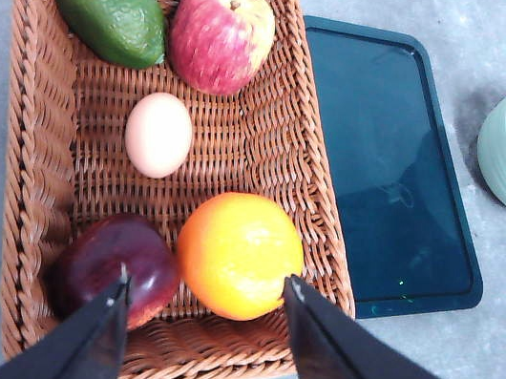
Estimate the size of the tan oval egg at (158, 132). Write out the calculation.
Physical size: about 5.6 cm
Opposite edges: (158, 93), (158, 178)
Size in pixels = 178 - 93 = 85 px
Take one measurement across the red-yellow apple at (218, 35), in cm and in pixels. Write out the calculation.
Physical size: about 6.7 cm
Opposite edges: (176, 15), (265, 59)
Size in pixels = sqrt((265 - 176)^2 + (59 - 15)^2) = 99 px
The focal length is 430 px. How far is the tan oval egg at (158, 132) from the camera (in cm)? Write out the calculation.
Depth = focal length * physical size / size in pixels = 430 * 5.6 / 85 = 28.3 cm
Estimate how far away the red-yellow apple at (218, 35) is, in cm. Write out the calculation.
Depth = focal length * physical size / size in pixels = 430 * 6.7 / 99 = 29.1 cm
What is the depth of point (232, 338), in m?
0.258
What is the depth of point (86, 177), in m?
0.289
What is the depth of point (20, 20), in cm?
24.6
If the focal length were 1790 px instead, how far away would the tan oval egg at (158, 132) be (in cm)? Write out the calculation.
Depth = focal length * physical size / size in pixels = 1790 * 5.6 / 85 = 117.9 cm
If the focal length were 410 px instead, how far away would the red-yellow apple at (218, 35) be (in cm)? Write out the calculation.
Depth = focal length * physical size / size in pixels = 410 * 6.7 / 99 = 27.7 cm
